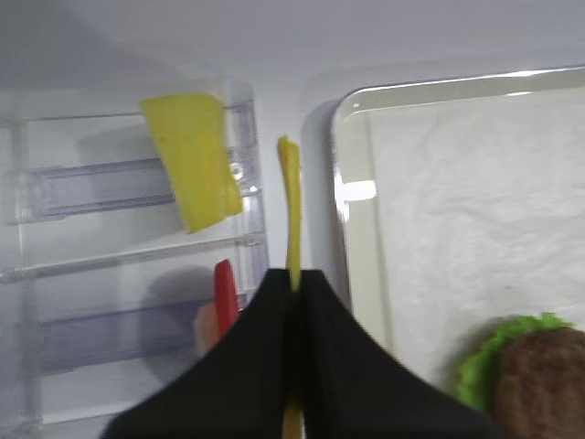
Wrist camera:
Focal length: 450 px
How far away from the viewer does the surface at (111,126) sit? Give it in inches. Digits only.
13.4
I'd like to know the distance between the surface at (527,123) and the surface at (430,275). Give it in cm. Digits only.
14.3
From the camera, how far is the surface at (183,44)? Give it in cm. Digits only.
34.5
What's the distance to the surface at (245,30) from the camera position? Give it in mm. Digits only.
348
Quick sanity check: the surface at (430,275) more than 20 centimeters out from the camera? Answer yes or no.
Yes.
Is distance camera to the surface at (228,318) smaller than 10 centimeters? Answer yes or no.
No.
